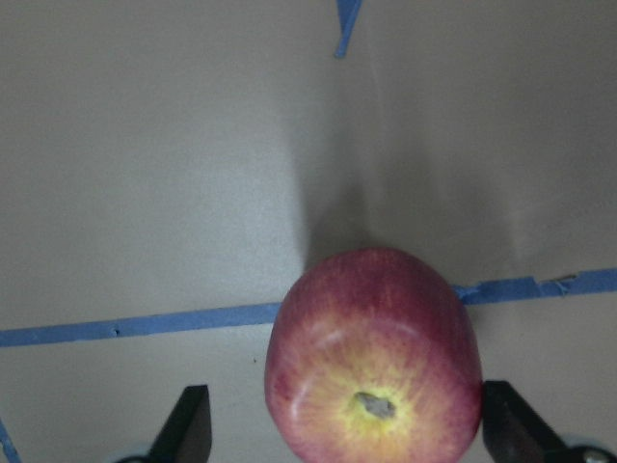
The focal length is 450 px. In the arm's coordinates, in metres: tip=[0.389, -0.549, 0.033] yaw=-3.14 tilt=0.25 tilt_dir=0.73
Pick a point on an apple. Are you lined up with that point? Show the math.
Apple: pixel (373, 378)
Spot straight below the gripper: (343, 393)
Error right in the image ≈ 0.011 m
Error up in the image ≈ 0.023 m
Image right, in the arm's axes = (cos(yaw), sin(yaw)) = (cos(-3.14), sin(-3.14)) = (-1.000, -0.002)
Image up, in the arm's axes = (-sin(yaw), cos(yaw)) = (0.002, -1.000)
Move = error right × image right + error up × image up = 0.011 × (-1.000, -0.002) + 0.023 × (0.002, -1.000) = (-0.011, -0.023) m
Goal = tip + move = (0.389, -0.549) + (-0.011, -0.023) = (0.378, -0.572) m
Length of the move = √((-0.011)² + (-0.023)²) = 0.025 m
Lined up (within 0.02 m)? 0.025 ≥ 0.02, so no
